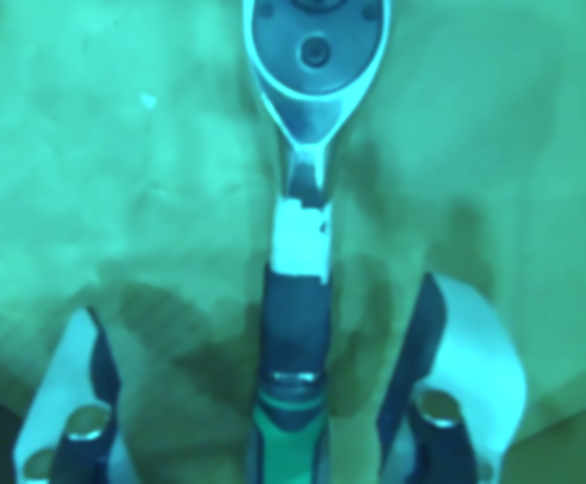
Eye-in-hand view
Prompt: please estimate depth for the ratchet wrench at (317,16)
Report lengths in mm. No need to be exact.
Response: 89 millimeters

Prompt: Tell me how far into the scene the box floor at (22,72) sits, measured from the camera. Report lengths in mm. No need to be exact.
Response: 109 millimeters

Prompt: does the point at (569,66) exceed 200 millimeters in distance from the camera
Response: no

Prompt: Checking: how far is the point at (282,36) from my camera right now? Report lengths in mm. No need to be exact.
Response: 91 millimeters

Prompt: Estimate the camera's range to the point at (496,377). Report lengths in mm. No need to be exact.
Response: 88 millimeters

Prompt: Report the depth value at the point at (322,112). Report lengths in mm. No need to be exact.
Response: 96 millimeters

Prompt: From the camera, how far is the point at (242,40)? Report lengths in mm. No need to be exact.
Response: 107 millimeters

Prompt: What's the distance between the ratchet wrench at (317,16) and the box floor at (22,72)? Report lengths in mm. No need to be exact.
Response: 75 millimeters

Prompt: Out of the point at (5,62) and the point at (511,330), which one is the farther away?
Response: the point at (511,330)

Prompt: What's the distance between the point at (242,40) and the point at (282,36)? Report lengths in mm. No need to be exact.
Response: 20 millimeters

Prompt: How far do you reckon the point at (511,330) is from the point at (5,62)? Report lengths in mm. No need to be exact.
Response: 162 millimeters

